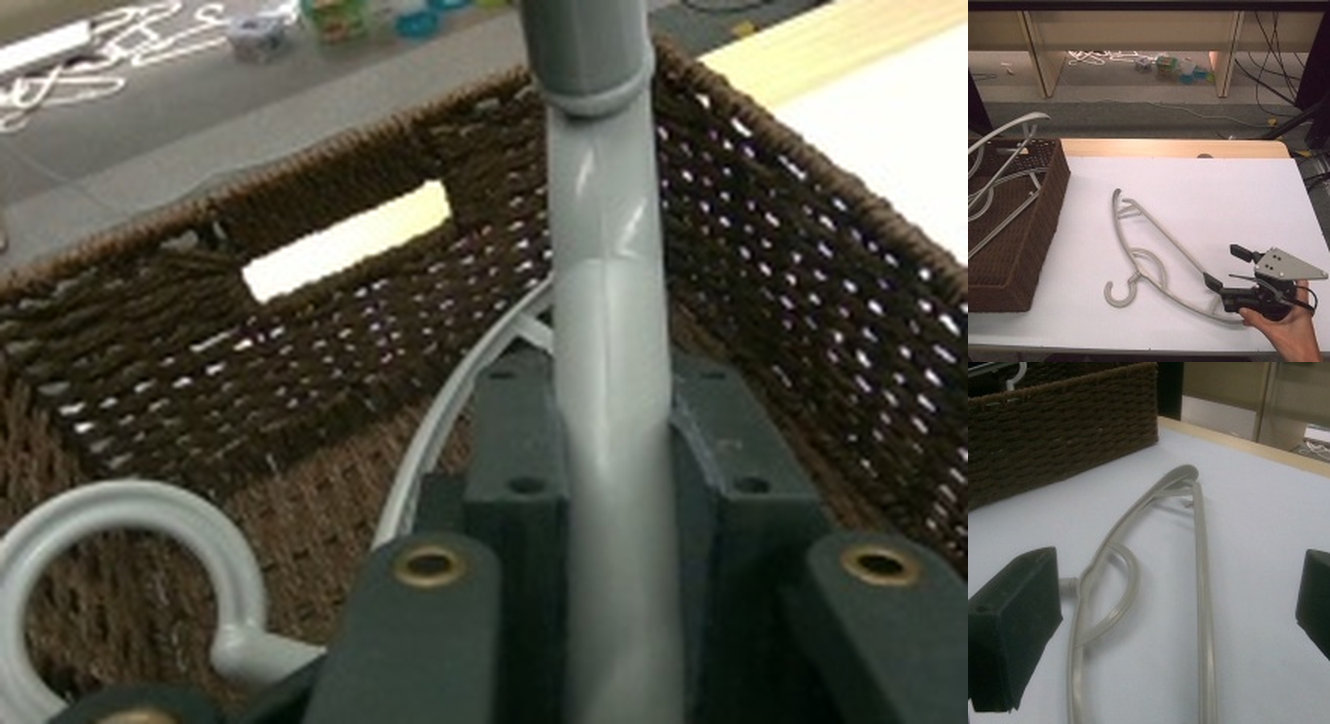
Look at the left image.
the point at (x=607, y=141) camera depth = 117 mm.
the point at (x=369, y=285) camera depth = 342 mm.
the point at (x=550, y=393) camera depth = 106 mm.
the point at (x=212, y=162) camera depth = 1710 mm.
